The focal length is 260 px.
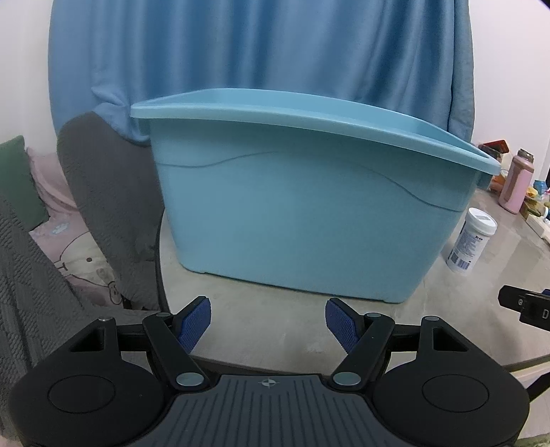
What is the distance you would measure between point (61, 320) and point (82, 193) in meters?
0.31

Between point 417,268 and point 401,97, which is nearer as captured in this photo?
point 417,268

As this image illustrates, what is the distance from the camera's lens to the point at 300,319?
237mm

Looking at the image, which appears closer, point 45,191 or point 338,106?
point 338,106

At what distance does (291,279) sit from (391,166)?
141mm

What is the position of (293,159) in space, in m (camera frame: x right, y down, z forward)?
(0.013, -0.045, 0.184)

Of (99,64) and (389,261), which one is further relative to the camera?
(99,64)

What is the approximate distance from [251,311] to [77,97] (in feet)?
3.19

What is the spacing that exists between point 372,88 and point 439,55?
27.3 cm

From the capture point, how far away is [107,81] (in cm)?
66.0

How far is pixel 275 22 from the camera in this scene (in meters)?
0.64

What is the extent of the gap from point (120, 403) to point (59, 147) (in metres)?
0.70

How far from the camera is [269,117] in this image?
6.25 inches

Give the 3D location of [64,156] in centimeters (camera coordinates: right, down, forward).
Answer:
(-51.2, -17.2, 49.2)

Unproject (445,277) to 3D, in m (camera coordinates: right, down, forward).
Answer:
(0.230, 0.069, 0.303)

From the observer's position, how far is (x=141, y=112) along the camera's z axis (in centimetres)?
17.2

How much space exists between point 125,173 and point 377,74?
795 mm

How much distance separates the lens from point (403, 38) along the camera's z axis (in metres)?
0.58

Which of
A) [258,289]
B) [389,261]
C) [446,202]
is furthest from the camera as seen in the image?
[258,289]

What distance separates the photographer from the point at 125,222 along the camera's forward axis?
66.0 cm

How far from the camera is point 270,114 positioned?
0.16 m

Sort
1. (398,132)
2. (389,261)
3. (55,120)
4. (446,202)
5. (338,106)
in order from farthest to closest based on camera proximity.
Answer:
(55,120)
(338,106)
(389,261)
(446,202)
(398,132)

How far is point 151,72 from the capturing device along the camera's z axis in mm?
683
